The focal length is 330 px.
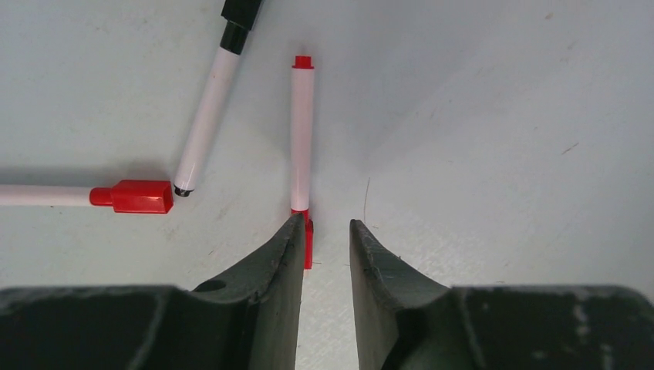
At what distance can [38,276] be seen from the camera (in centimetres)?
17.6

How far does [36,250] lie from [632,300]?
22.9 centimetres

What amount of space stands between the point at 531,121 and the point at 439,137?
0.048m

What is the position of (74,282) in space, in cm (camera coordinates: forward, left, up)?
(18.0, 14.0, -5.3)

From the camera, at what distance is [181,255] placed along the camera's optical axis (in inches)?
7.05

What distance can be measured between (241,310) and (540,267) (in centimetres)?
21.8

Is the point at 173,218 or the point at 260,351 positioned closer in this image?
the point at 260,351

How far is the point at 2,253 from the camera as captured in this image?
169mm

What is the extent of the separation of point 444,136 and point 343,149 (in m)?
0.051

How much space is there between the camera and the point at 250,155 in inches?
6.27

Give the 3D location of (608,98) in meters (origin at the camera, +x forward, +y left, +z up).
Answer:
(0.163, -0.139, 0.044)

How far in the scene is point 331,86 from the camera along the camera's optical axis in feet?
0.490

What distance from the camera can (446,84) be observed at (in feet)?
0.503

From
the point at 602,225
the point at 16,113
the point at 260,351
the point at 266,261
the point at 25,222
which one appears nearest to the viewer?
the point at 260,351

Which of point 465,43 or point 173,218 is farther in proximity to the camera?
point 173,218

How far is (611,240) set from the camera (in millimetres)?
202

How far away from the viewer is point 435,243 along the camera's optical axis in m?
0.191
